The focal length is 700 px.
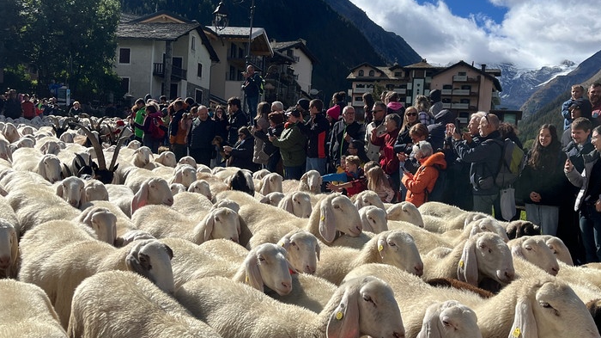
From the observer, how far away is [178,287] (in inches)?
211

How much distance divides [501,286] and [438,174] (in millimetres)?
4724

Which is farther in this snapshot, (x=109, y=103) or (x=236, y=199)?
(x=109, y=103)

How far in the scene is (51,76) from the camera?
161ft

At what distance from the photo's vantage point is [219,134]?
15.9m

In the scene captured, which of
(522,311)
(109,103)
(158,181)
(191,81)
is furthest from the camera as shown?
(191,81)

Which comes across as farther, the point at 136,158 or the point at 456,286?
the point at 136,158

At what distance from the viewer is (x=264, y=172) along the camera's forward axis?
40.8 feet

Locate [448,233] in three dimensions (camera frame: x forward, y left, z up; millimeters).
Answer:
(8247, -1751, -761)

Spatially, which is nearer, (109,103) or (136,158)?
(136,158)

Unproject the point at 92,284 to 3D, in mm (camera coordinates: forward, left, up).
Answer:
(4733, 1392, -770)

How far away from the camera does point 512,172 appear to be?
9.74 metres

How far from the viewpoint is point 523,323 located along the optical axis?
13.1ft

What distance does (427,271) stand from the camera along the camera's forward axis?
253 inches

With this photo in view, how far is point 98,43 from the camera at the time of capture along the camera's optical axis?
51.2m

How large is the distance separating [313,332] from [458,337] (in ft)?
3.08

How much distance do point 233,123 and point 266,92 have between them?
10.3 m

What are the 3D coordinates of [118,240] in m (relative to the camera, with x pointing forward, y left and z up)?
(7.06, 1.81, -0.71)

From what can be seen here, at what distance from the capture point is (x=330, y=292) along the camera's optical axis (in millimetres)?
5537

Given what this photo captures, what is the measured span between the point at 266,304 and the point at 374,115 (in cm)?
759

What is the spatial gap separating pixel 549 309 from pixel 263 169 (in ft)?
29.4

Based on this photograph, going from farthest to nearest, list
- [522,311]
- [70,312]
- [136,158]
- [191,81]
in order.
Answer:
[191,81], [136,158], [70,312], [522,311]

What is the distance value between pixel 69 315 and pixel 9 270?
1.19 meters
